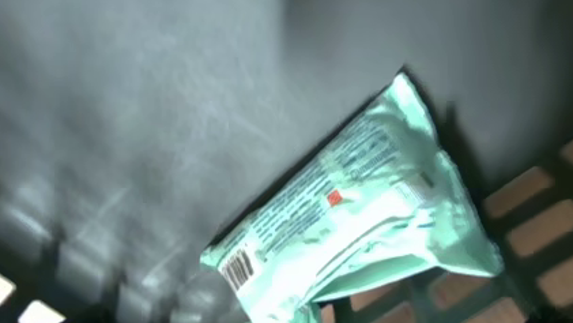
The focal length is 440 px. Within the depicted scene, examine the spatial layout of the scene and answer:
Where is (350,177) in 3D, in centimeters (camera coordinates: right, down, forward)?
(2.4, 0.6, 16.7)

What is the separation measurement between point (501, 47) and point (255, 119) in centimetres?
10.3

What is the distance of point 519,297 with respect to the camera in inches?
5.66

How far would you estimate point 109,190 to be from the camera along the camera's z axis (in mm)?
206

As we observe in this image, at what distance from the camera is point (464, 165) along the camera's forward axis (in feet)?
0.621

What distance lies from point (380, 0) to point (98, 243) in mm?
169

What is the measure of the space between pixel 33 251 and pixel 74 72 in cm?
9.1

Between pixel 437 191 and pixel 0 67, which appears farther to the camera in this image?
pixel 0 67

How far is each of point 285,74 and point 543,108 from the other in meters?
0.108

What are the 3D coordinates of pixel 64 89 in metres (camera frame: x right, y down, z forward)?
(-0.090, -0.029, 0.187)

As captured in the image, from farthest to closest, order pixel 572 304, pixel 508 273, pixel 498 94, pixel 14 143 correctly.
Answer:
pixel 14 143 > pixel 498 94 > pixel 508 273 > pixel 572 304

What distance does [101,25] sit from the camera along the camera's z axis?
17.5 cm

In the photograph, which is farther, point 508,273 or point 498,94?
point 498,94

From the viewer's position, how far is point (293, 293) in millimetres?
174

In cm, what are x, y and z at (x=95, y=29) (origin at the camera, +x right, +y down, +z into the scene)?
(-7.3, -5.1, 17.6)

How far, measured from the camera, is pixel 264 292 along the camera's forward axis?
18.0 centimetres

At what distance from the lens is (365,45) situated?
0.173 meters

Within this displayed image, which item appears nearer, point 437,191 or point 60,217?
point 437,191

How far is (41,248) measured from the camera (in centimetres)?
21.6

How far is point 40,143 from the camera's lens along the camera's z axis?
0.648 ft

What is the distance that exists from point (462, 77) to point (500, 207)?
0.056 meters

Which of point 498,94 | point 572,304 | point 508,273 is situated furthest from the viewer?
point 498,94

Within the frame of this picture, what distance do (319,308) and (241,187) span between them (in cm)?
6.4
